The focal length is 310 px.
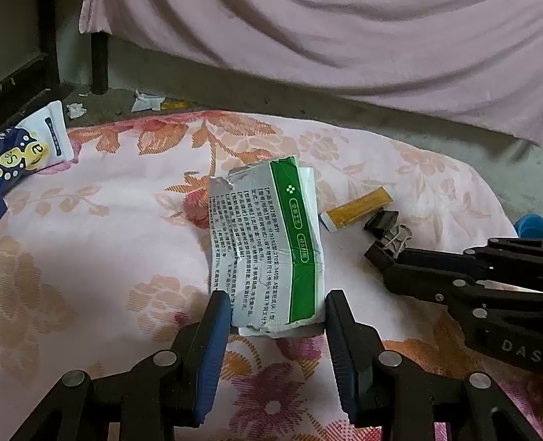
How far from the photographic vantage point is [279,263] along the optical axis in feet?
0.42

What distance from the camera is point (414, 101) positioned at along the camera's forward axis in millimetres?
899

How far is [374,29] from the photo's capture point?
76.3 centimetres

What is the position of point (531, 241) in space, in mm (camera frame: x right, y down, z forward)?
(179, 15, 159)

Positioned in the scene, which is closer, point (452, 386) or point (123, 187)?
point (452, 386)

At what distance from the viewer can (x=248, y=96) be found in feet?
3.50

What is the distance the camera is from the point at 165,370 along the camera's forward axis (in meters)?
0.07

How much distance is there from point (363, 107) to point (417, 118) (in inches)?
8.27

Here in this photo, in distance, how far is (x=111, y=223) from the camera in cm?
14.2

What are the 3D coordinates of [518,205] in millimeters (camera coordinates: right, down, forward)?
(1240, -78, 1197)

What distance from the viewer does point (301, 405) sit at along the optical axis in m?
0.10

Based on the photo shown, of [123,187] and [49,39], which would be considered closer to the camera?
[123,187]

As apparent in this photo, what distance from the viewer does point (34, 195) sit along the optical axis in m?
0.14

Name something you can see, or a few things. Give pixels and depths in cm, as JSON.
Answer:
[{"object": "green-and-white sachet", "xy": [267, 244], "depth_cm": 13.0}]

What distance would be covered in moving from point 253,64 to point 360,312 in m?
0.89

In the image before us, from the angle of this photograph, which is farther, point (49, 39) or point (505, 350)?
point (49, 39)

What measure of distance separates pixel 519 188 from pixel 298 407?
156.9 cm

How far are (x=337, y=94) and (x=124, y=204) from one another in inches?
35.80
